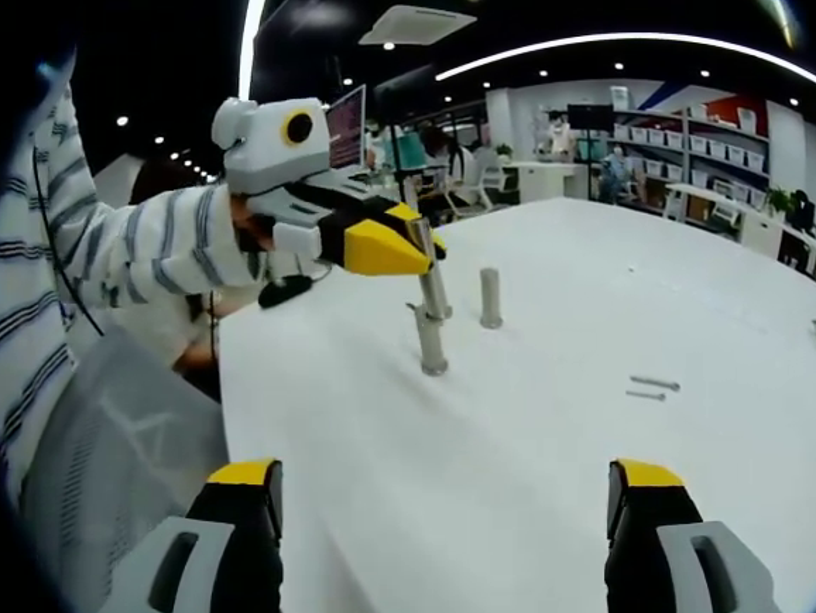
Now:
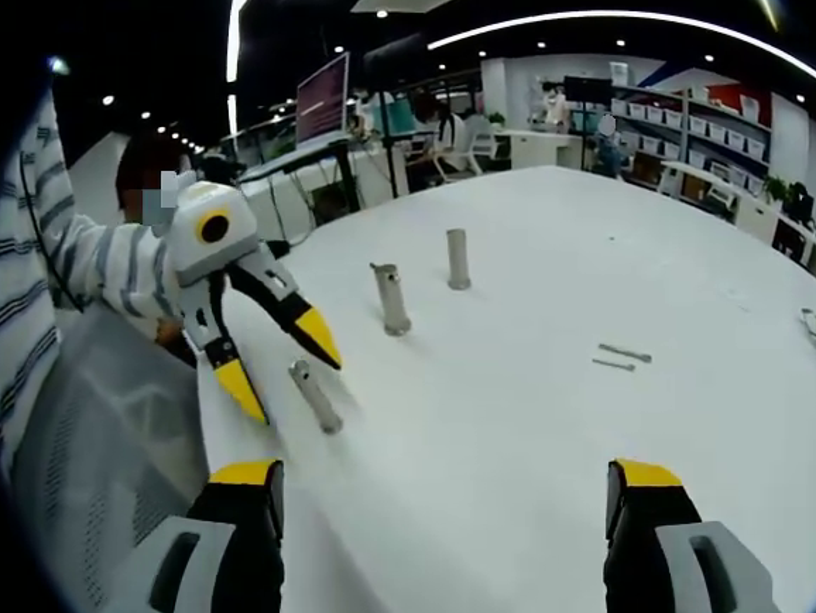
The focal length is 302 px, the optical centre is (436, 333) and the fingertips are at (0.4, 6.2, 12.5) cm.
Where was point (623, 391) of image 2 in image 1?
[654, 421]
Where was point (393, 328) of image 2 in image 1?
[430, 368]
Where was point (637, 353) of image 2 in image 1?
[666, 382]
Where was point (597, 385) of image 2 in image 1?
[629, 416]
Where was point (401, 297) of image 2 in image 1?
[438, 337]
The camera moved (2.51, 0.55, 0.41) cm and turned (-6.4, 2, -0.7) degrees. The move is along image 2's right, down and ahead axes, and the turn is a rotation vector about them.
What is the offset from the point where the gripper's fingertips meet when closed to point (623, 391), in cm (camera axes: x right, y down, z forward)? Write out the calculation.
In image 1: (654, 421)
Lens distortion: too large to triangulate
Estimated depth: about 20.0 cm
Right of the camera: about 14.6 cm
Down from the camera: about 4.5 cm
From the fingertips = (right, down, depth) - fingertips = (14.6, 4.5, 20.0) - (0.4, 6.2, 12.5) = (14.2, -1.7, 7.5) cm
Between the fingers? no
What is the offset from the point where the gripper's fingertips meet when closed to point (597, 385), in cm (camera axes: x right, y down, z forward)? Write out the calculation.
In image 1: (629, 416)
Lens distortion: too large to triangulate
Estimated depth: about 20.9 cm
Right of the camera: about 12.6 cm
Down from the camera: about 4.0 cm
From the fingertips = (right, down, depth) - fingertips = (12.6, 4.0, 20.9) - (0.4, 6.2, 12.5) = (12.2, -2.2, 8.4) cm
Between the fingers? no
